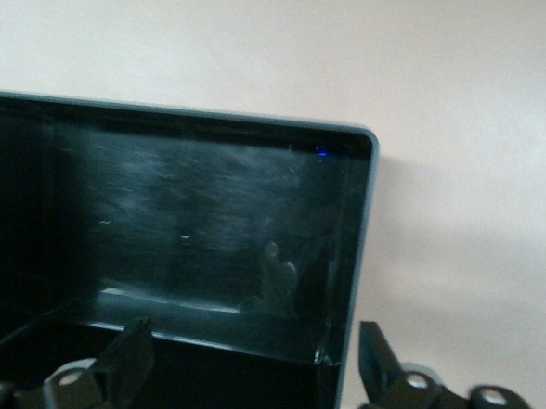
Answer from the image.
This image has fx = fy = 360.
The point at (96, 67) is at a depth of 14 in.
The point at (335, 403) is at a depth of 9 in.
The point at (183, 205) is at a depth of 14 in.
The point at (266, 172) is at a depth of 13 in.
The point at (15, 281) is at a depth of 13 in.
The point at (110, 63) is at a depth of 14 in.
